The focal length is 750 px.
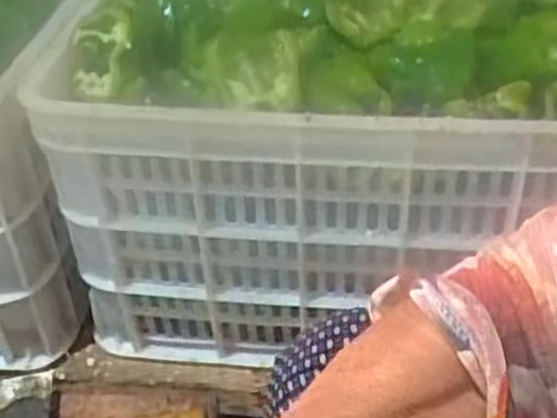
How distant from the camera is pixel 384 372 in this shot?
0.29 meters

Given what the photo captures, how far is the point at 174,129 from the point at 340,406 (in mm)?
318

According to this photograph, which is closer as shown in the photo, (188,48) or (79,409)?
(79,409)

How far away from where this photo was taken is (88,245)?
2.154 feet

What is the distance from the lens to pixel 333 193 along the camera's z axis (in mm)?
579

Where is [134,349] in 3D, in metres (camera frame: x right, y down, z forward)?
(-0.142, 0.138, 0.739)

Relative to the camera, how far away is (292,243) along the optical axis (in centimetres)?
61.0

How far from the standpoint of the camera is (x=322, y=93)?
1.932 ft

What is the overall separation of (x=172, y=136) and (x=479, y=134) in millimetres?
221

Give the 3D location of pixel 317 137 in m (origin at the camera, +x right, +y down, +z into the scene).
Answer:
(0.028, -0.051, 0.531)

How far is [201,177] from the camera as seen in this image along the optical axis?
584 millimetres

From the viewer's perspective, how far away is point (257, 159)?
56.2 cm

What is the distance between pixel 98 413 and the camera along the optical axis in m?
0.49

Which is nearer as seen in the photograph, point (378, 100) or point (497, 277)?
point (497, 277)

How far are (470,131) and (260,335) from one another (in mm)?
301

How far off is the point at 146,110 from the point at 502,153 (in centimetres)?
25.6

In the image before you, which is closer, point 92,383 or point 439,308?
point 439,308

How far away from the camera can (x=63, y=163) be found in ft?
1.96

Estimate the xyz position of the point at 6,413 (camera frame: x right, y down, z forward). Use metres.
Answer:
(-0.172, 0.129, 0.478)

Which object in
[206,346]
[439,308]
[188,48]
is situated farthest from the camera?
[206,346]

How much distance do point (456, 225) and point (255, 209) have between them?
0.16 m

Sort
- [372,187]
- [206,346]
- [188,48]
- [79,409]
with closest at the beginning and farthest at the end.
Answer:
[79,409] < [372,187] < [188,48] < [206,346]

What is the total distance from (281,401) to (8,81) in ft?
1.27
